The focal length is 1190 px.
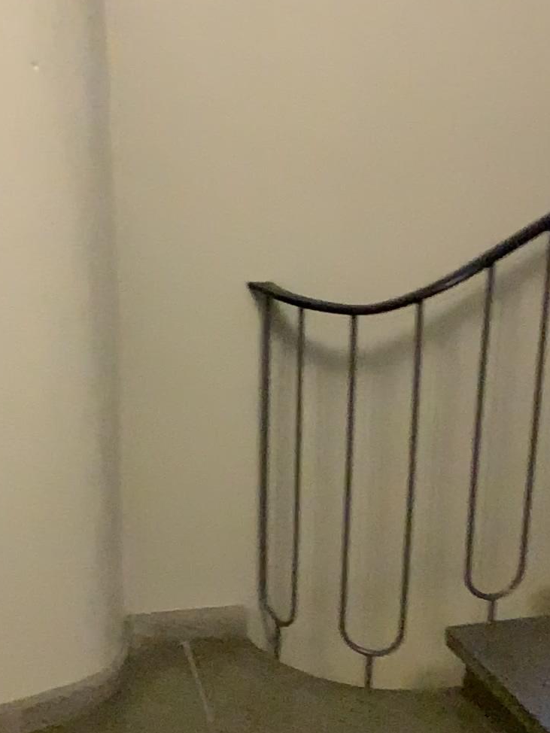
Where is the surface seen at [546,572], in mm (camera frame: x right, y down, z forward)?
(725, 551, 3221)

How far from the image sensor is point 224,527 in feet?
9.66

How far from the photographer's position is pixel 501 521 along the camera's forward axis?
10.3 feet

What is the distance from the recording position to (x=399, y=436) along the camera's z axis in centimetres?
299

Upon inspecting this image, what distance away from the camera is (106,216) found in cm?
267

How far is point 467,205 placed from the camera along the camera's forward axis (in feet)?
9.43

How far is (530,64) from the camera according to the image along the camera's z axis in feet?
9.23

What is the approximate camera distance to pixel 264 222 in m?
2.77

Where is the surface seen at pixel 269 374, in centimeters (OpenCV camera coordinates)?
(-1, 2, 286)

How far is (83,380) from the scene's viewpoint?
2.49 meters

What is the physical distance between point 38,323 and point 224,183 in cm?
60

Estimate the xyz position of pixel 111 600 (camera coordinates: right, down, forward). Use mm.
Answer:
(-393, 565, 2848)

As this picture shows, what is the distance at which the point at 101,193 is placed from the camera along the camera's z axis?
263 centimetres
